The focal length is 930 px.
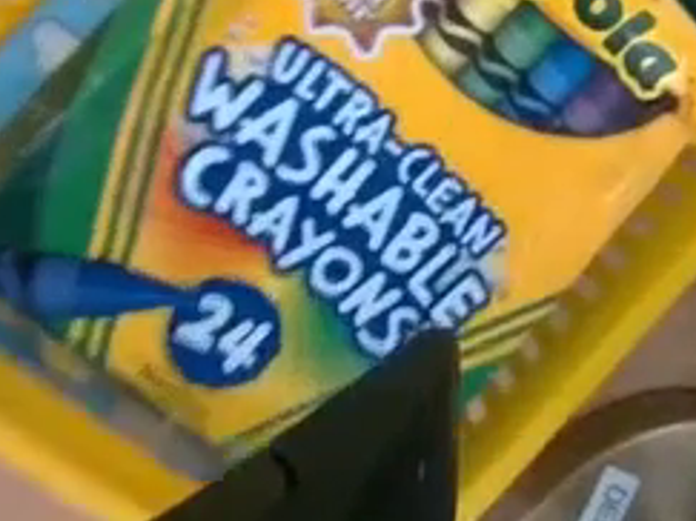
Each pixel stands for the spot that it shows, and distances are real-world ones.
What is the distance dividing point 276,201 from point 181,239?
0.014m

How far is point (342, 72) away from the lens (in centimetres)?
13.9

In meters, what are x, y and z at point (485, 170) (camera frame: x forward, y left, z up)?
(0.146, -0.022, 0.014)

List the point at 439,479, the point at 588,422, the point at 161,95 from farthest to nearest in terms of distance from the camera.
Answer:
the point at 588,422, the point at 161,95, the point at 439,479

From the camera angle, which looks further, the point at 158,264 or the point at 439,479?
the point at 158,264

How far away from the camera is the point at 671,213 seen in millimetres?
154

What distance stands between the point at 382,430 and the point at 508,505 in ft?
0.446

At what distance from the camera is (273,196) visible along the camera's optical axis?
14.1 cm

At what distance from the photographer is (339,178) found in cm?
14.2

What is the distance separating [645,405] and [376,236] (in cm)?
9.7

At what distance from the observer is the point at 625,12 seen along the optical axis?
5.48 inches

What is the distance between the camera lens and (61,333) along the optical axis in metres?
0.143

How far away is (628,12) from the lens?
13.9 cm

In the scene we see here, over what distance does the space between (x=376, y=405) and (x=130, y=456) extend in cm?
7.0

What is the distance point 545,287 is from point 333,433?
8.2 centimetres

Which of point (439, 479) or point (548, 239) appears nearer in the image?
point (439, 479)

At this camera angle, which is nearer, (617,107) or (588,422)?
(617,107)

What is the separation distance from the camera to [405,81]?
14.0cm

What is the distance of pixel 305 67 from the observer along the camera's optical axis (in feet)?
0.452

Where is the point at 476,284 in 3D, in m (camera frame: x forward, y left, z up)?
(0.151, -0.021, -0.004)

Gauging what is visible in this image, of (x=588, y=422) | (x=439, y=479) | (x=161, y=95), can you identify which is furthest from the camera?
(x=588, y=422)

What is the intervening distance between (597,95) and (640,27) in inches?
0.50

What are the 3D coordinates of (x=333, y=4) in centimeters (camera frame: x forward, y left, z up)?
(13.6, 0.2, 3.7)
